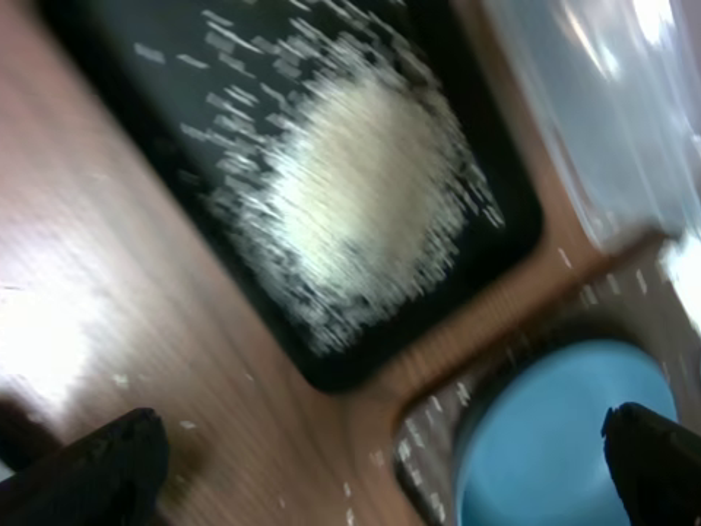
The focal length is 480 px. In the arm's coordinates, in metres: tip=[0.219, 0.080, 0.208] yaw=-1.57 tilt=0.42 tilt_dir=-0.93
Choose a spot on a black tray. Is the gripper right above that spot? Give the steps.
Black tray: at (155, 100)
Spot straight below the gripper: (261, 248)
Gap right in the picture ~ -0.054 m
Gap up in the picture ~ 0.085 m
Picture right, in the arm's axes = (cos(yaw), sin(yaw)) = (cos(-1.57), sin(-1.57)) = (0.001, -1.000)
Picture up, in the arm's axes = (-sin(yaw), cos(yaw)) = (1.000, 0.001)
Move = gap right * picture right + gap up * picture up = -0.054 * (0.001, -1.000) + 0.085 * (1.000, 0.001) = (0.085, 0.054) m
Goal = tip + move = (0.219, 0.080) + (0.085, 0.054) = (0.304, 0.134) m
Distance to move = sqrt(0.085**2 + 0.054**2) = 0.101 m
Lined up (within 0.02 m)? 0.101 >= 0.02, so no
